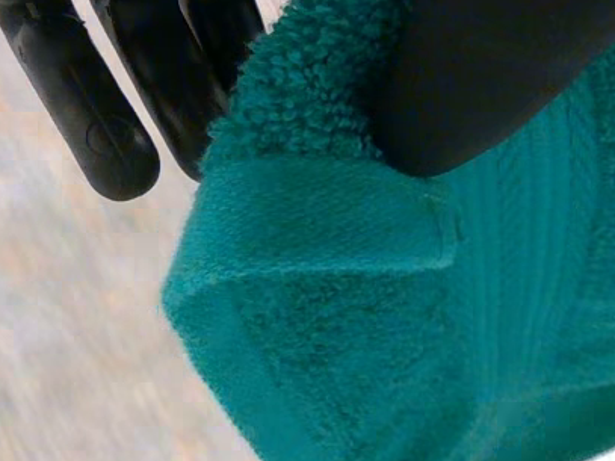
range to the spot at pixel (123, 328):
25 inches
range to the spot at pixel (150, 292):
25 inches
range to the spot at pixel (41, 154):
24 inches
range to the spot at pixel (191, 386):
25 inches
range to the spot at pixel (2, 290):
24 inches
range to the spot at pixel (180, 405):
25 inches
